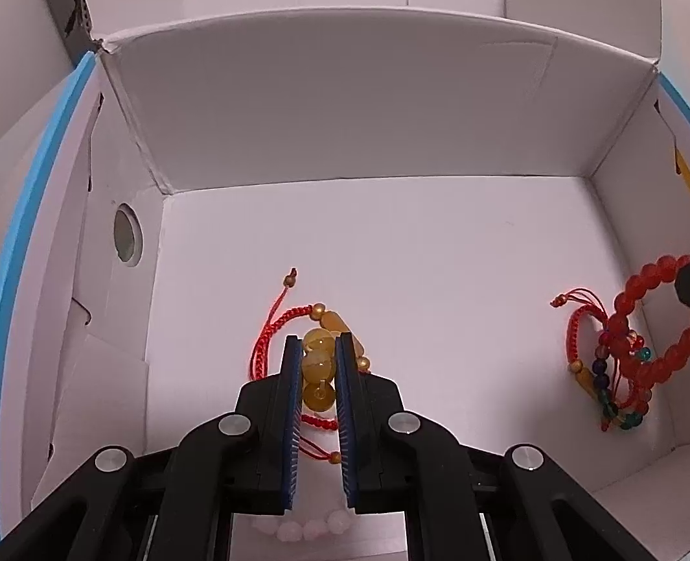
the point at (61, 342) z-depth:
11.6 cm.
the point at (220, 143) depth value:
21.2 cm.
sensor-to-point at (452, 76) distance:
19.0 cm.
